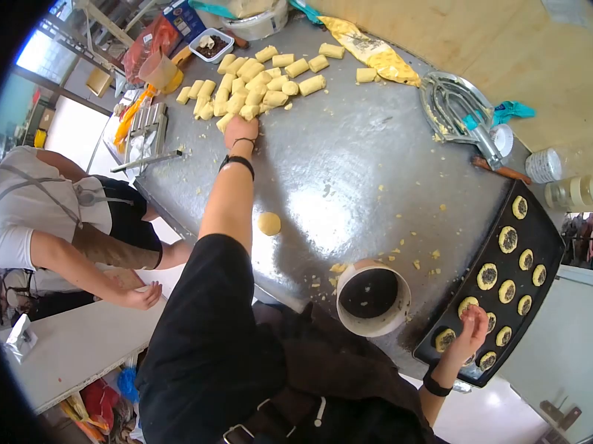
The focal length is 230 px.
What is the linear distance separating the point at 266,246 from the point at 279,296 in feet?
0.409

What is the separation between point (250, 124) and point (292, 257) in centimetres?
33.4

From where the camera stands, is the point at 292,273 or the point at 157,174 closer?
the point at 292,273

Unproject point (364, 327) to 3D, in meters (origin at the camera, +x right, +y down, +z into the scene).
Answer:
(0.137, 0.223, 0.427)

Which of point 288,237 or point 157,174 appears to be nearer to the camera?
point 288,237

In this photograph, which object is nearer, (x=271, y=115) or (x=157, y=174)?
(x=271, y=115)

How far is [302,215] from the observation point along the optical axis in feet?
1.777

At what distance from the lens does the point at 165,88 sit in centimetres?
57.5

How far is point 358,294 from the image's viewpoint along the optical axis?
50.6 centimetres

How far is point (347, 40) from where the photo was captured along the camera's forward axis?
50.8cm

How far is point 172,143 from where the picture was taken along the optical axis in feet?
1.995

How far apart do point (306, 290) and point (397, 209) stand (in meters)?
0.292

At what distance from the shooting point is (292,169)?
21.21 inches

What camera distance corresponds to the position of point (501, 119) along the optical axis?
0.408 meters

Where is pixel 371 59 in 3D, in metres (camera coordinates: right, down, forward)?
(0.193, -0.457, 0.494)

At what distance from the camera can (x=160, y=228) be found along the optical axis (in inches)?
37.82

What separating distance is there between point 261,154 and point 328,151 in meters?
0.165

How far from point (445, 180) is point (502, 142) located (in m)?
0.248

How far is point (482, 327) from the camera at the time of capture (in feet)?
0.918

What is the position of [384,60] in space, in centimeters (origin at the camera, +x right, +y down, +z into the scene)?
(22.5, -44.9, 47.9)

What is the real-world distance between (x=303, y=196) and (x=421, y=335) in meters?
0.487
